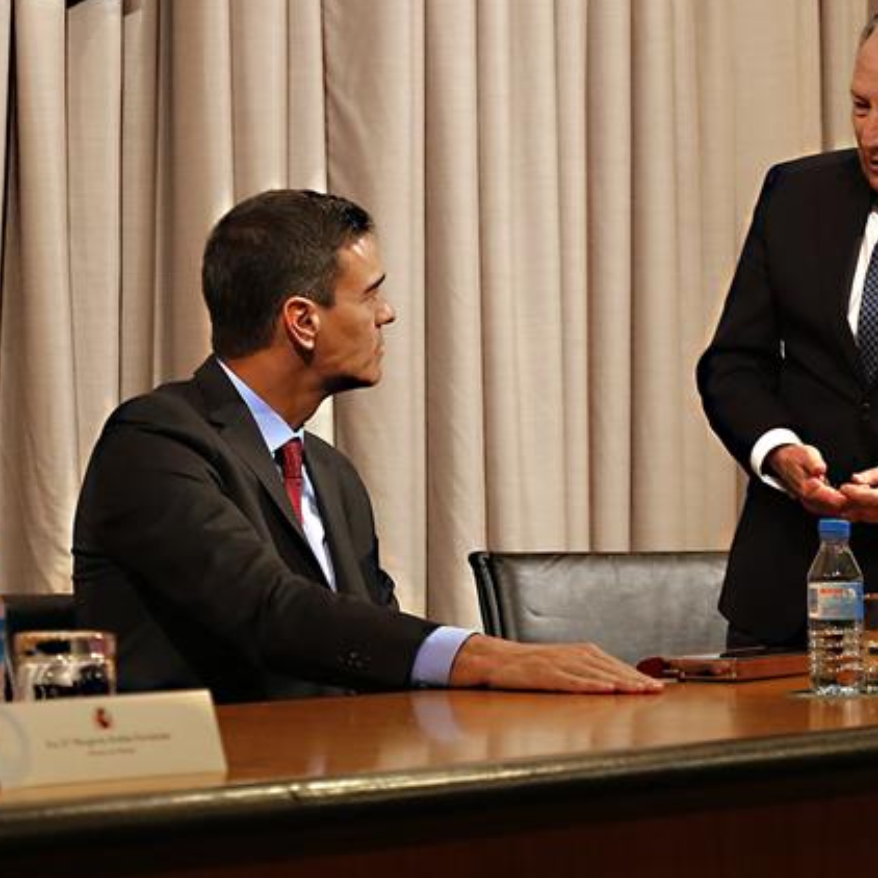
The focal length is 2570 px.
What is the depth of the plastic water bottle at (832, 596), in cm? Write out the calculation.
Opposite edges: (835, 518), (835, 696)
Physical size ≈ 16.5 cm
Size in pixels = 696 - 518 = 178 px
Depth = focal length · physical size / size in pixels = 2570 · 16.5 / 178 = 238.2 cm
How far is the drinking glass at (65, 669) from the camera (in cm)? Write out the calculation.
Opposite edges: (12, 665), (116, 665)
Physical size ≈ 7.0 cm
Size in pixels = 116 - 12 = 104 px
Depth = focal length · physical size / size in pixels = 2570 · 7.0 / 104 = 173.0 cm
